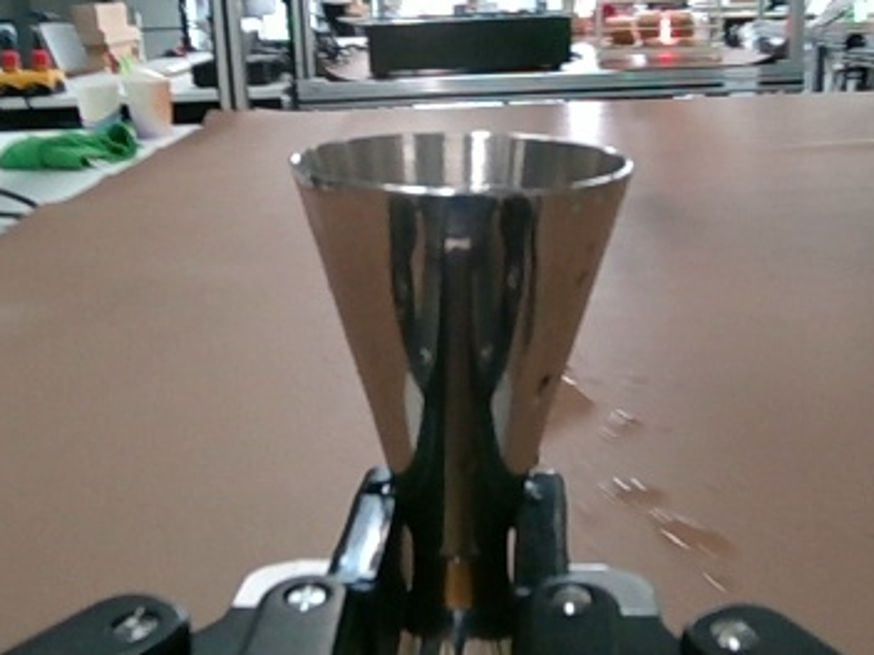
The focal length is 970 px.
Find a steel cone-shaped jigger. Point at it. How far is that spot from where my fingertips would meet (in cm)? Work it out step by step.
Where the fingertips would meet: at (461, 560), depth ≈ 16.4 cm
Steel cone-shaped jigger: at (460, 241), depth ≈ 11.9 cm
Forward = object depth − fingertip depth = 11.9 − 16.4 = -4.5 cm
Right of the fingertips ≈ 0.3 cm
Down from the fingertips ≈ -5.7 cm
Total distance = √(forward² + right² + down²) = √((-4.5)² + 0.3² + (-5.7)²) = 7.3 cm
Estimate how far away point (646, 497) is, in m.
0.371
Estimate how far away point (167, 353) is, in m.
0.539
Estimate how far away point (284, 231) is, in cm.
80.8
